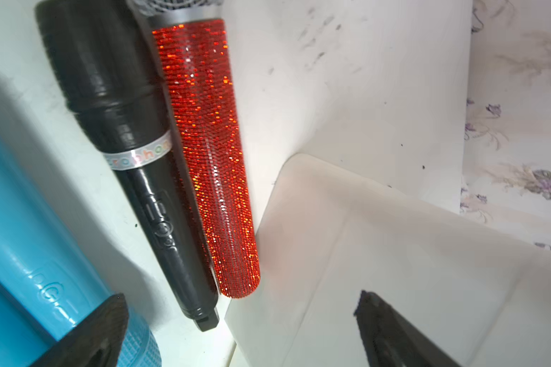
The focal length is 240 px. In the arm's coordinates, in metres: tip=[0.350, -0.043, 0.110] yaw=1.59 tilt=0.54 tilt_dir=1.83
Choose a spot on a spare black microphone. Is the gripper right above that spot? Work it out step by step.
Spare black microphone: at (129, 127)
Where the gripper would land: (188, 221)
Error right in the image ≈ -0.027 m
Error up in the image ≈ 0.061 m
Image right, in the arm's axes = (cos(yaw), sin(yaw)) = (cos(1.59), sin(1.59)) = (-0.019, 1.000)
Image up, in the arm's axes = (-sin(yaw), cos(yaw)) = (-1.000, -0.019)
Move = error right × image right + error up × image up = -0.027 × (-0.019, 1.000) + 0.061 × (-1.000, -0.019) = (-0.060, -0.028) m
New position = tip + move = (0.350, -0.043) + (-0.060, -0.028) = (0.290, -0.071) m
Distance to move = √((-0.060)² + (-0.028)²) = 0.066 m
Lined up (within 0.02 m)? 0.066 ≥ 0.02, so no
